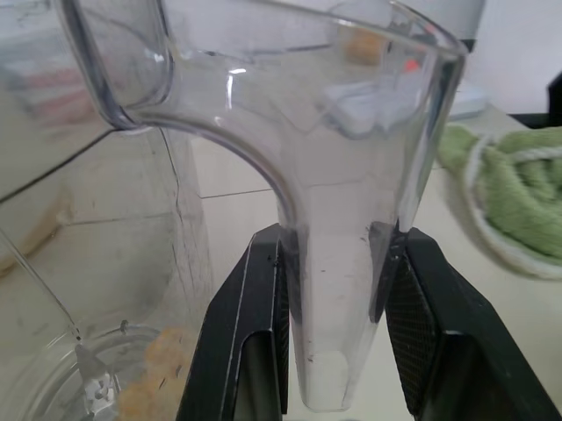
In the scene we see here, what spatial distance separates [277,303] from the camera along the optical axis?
0.06 metres

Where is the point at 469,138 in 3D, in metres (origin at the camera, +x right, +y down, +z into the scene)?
(0.178, -0.068, 0.320)

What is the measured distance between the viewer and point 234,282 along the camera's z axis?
0.07 metres

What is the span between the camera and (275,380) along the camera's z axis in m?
0.06

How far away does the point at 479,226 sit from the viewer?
10.14 inches

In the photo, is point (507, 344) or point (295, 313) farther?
point (295, 313)

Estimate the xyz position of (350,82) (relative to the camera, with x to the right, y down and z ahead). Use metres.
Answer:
(0.016, -0.028, 0.074)

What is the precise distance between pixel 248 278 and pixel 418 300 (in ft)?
0.10

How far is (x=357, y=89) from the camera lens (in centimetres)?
7.4

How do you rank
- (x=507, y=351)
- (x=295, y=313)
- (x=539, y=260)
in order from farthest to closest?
1. (x=539, y=260)
2. (x=295, y=313)
3. (x=507, y=351)

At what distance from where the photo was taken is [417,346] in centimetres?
6.4

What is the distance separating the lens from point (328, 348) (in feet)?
0.28

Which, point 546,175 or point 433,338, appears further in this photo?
point 546,175

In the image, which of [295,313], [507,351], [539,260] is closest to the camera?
[507,351]

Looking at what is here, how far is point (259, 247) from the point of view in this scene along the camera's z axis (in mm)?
75

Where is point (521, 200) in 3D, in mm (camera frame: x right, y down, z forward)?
(169, -7, 239)

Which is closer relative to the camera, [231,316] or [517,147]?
[231,316]

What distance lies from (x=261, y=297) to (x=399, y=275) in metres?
0.03

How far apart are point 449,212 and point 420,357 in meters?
0.25

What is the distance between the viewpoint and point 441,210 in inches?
11.42

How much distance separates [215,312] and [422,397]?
4.1cm

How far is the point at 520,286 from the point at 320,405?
195 mm
